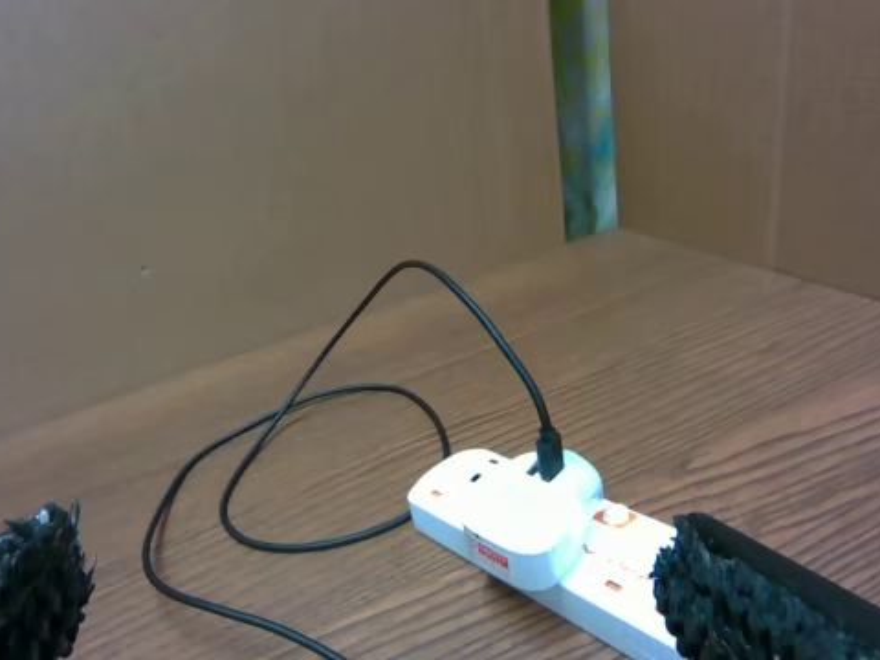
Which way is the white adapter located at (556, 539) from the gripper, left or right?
right
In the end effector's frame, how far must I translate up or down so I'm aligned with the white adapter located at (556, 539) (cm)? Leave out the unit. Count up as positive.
-12.8
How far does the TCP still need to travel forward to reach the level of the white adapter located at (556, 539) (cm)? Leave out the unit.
13.3
